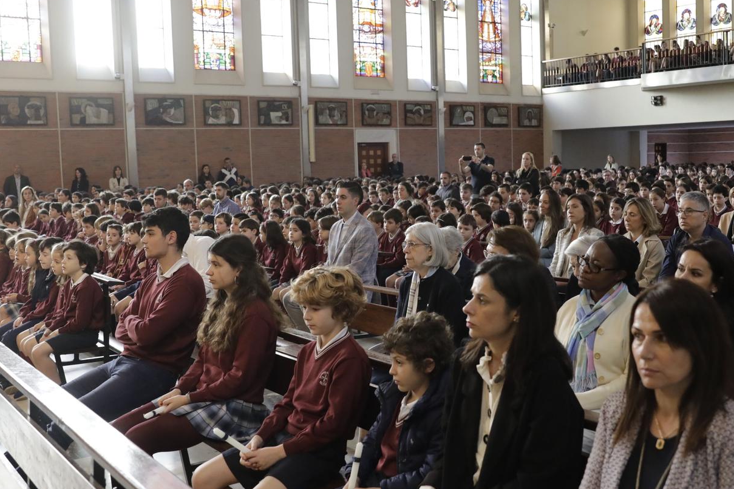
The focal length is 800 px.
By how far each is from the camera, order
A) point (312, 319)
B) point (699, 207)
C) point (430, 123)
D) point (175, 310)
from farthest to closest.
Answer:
1. point (430, 123)
2. point (699, 207)
3. point (175, 310)
4. point (312, 319)

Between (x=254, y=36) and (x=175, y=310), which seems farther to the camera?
(x=254, y=36)

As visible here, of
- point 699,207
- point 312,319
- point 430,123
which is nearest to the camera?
point 312,319

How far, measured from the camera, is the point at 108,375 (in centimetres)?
452

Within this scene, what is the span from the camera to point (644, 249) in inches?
215

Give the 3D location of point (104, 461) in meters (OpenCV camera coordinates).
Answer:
(-0.74, 0.62, 2.35)

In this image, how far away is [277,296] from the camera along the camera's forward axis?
6648 millimetres

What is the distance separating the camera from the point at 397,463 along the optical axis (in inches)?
108

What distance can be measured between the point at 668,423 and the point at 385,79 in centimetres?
2228

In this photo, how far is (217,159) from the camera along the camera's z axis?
21.2 m

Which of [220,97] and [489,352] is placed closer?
[489,352]

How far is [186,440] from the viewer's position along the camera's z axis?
12.2 ft

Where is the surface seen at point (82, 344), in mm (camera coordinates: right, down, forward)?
(-1877, 668, 5524)

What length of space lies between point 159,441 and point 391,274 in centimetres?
456

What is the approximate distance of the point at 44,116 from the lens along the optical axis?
19.2 m

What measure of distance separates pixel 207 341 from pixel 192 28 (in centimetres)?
1803

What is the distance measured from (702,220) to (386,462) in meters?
3.31

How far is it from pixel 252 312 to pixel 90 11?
17972mm

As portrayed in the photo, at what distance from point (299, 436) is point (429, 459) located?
633 mm

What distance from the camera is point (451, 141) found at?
81.6 feet

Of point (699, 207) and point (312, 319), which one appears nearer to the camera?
point (312, 319)

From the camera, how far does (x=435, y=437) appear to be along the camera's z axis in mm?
2694

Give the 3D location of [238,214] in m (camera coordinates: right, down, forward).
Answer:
(-1.46, -0.35, 9.40)
